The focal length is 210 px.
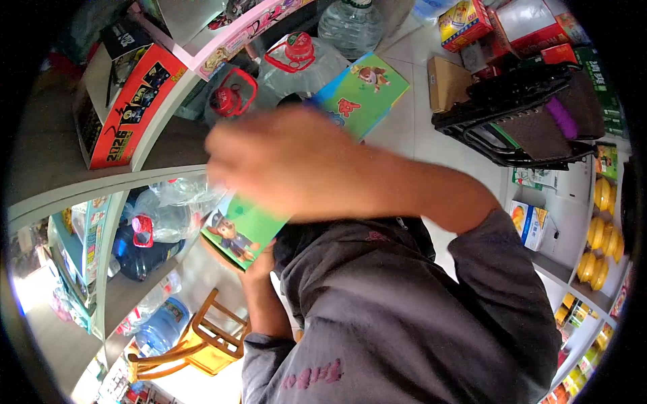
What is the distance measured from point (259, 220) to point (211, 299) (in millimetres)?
1014

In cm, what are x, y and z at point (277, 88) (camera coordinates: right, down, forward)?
(-12.7, -33.8, 50.1)

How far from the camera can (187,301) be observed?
3.408 ft

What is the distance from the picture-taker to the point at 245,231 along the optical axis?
0.681 ft

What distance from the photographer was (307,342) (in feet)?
0.88

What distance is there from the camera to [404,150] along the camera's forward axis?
3.314 feet

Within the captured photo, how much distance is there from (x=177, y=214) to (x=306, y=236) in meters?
0.56

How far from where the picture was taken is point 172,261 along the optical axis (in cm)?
85.4

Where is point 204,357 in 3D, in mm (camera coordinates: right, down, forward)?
(-627, 793, 748)

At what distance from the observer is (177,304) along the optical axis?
3.274 feet

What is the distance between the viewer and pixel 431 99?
0.83 metres

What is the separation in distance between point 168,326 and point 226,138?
1393mm

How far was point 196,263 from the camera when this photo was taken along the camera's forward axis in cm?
100.6

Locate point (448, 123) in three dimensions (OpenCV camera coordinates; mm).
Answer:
(596, -403, 787)

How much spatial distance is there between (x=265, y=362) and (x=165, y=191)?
535mm

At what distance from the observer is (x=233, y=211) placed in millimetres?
202

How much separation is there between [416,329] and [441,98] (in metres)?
1.00
